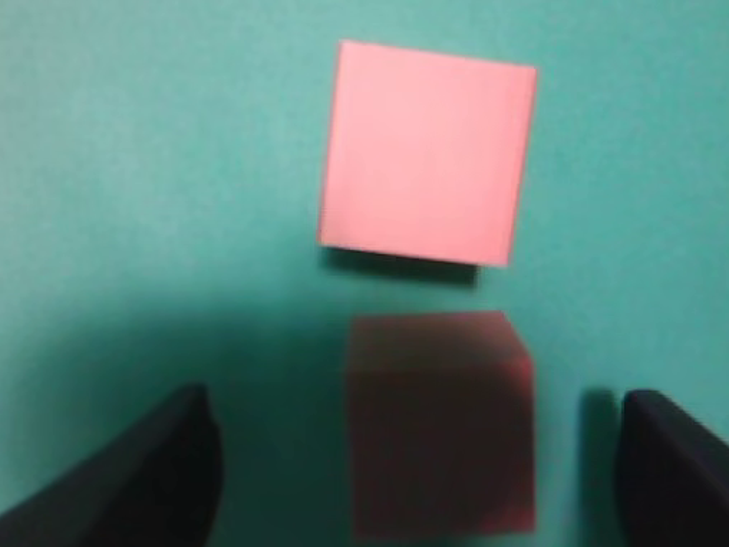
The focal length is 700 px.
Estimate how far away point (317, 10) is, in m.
0.13
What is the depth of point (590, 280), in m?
0.14
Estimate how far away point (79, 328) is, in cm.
13.8
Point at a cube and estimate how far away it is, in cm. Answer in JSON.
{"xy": [429, 129], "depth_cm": 10.9}
